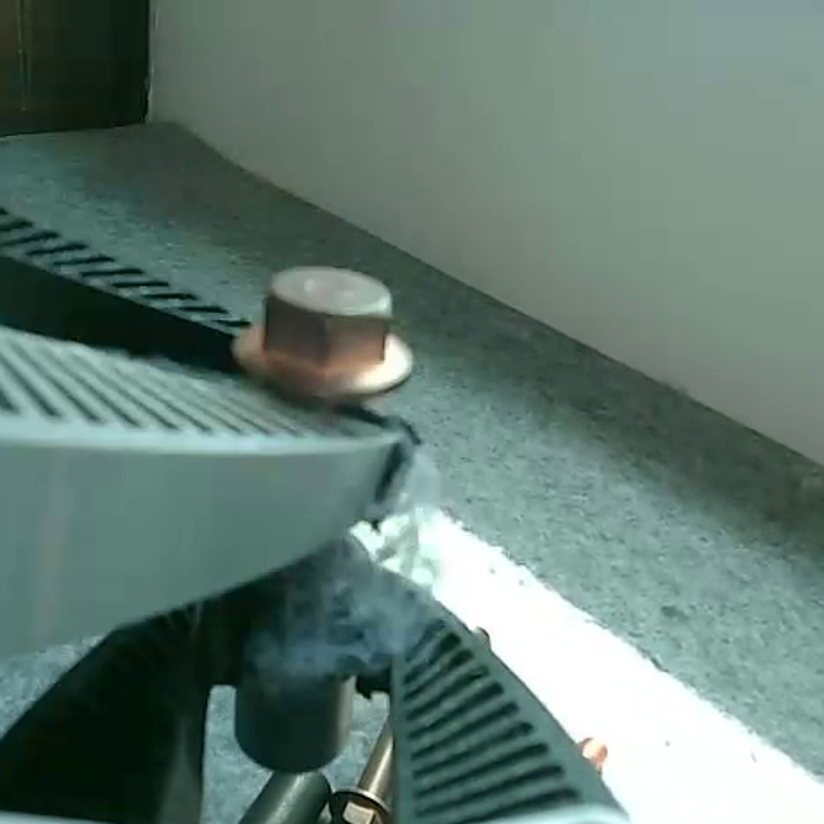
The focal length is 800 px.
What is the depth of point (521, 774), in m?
0.082
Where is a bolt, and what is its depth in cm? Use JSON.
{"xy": [322, 344], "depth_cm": 9.1}
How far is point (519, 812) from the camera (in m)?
0.078
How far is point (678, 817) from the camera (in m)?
0.254
